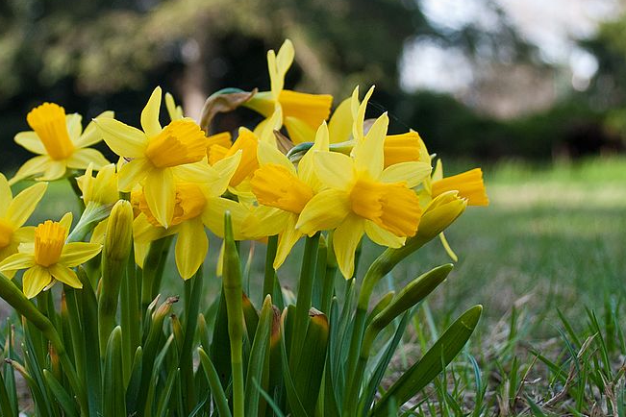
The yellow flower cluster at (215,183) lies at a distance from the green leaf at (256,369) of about 8.8 centimeters.
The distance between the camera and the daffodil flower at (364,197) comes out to 53.0 centimeters.
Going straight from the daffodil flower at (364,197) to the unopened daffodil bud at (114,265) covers 11.7 centimeters.
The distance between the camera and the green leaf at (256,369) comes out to 56.1 centimeters.
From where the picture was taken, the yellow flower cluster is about 55.2 centimeters away.
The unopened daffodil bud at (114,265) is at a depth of 55.2 centimeters.
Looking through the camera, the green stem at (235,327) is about 55.0 centimeters away.
